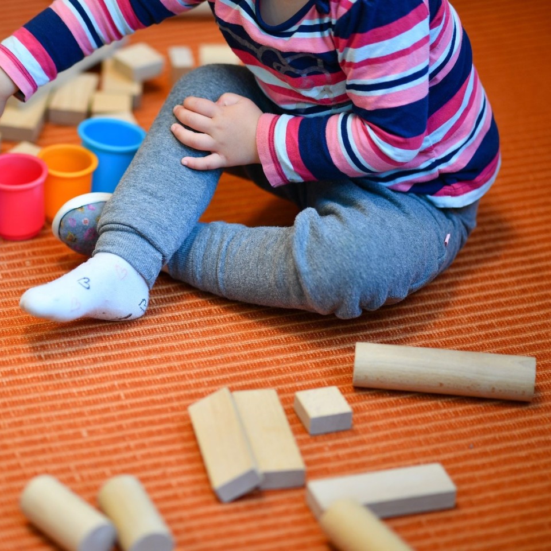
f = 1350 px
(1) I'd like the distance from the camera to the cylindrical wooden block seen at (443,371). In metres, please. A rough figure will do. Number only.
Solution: 1.15
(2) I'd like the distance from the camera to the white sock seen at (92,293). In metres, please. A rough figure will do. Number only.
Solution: 1.17
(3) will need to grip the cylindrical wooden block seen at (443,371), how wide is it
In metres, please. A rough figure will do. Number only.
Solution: 0.04
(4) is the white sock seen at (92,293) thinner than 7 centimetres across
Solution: Yes
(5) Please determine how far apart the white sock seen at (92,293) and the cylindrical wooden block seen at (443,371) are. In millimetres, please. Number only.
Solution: 310
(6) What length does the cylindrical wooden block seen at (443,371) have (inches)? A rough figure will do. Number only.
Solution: 6
